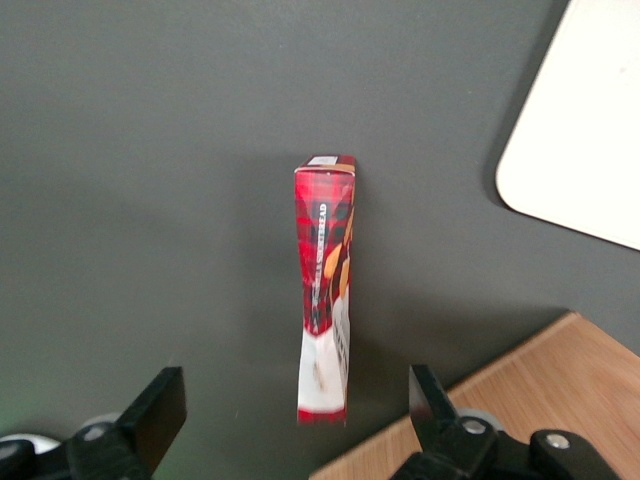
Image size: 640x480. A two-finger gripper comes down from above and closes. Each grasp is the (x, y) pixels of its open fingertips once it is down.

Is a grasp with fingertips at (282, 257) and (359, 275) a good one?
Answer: Yes

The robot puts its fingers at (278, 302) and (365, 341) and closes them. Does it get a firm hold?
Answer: Yes

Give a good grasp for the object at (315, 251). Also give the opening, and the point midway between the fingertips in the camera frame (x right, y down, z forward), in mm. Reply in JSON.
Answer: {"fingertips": [[292, 297], [352, 298]], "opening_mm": 47, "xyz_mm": [0, 41, 304]}

